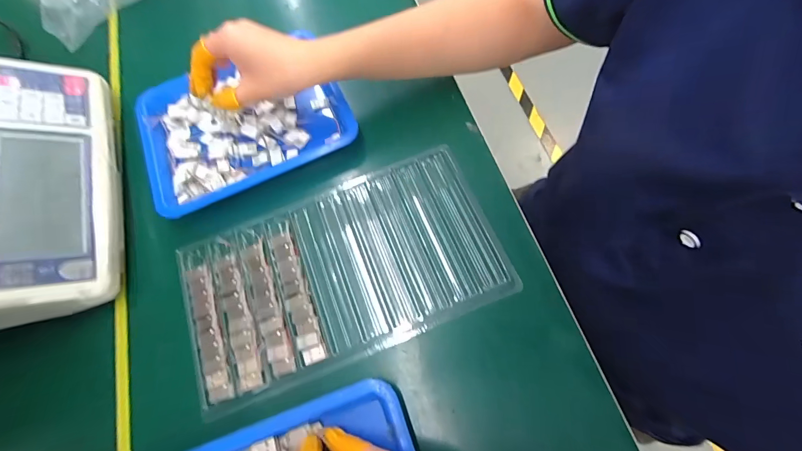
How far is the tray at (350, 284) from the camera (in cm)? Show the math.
Opposite edges: (193, 336), (484, 214)
True size ≈ 29.7 cm
Apparent size = √((484 - 193)² + (336 - 214)²) = 316 px
Focal length ≈ 360 px
Distance = focal length · true size / apparent size = 360 · 29.7 / 316 = 33.8 cm
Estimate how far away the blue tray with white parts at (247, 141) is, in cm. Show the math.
Opposite edges: (145, 166), (339, 86)
True size ≈ 23.0 cm
Apparent size = √((339 - 145)² + (166 - 86)²) = 210 px
Distance = focal length · true size / apparent size = 360 · 23.0 / 210 = 39.4 cm
